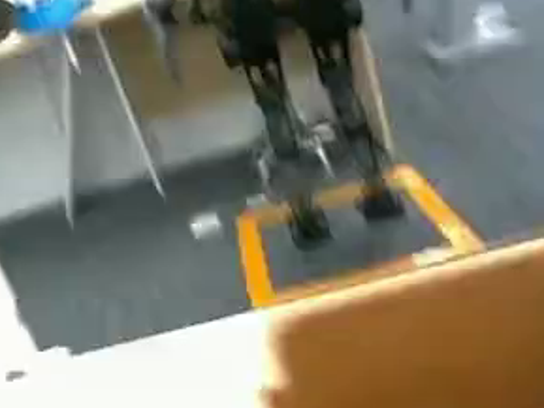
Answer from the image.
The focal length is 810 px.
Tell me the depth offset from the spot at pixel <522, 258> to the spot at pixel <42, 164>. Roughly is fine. 209 centimetres
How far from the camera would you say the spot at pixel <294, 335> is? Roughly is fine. 25 centimetres
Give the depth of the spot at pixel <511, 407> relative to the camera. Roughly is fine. 27 centimetres
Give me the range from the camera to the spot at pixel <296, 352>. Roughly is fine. 25 centimetres
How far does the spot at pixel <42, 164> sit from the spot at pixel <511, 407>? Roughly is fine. 222 centimetres
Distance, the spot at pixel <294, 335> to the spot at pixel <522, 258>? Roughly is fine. 7 centimetres
